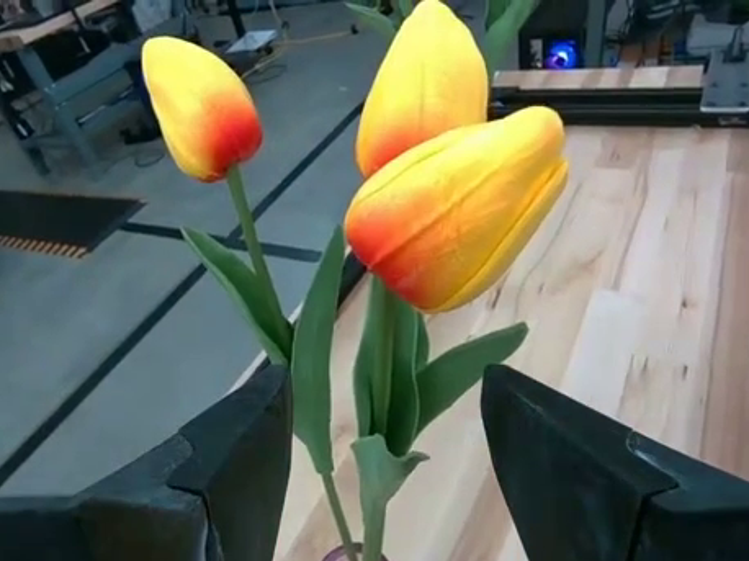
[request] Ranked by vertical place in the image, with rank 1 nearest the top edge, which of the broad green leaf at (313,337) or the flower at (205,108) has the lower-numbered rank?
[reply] the flower
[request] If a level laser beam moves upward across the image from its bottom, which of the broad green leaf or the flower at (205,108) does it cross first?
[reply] the broad green leaf
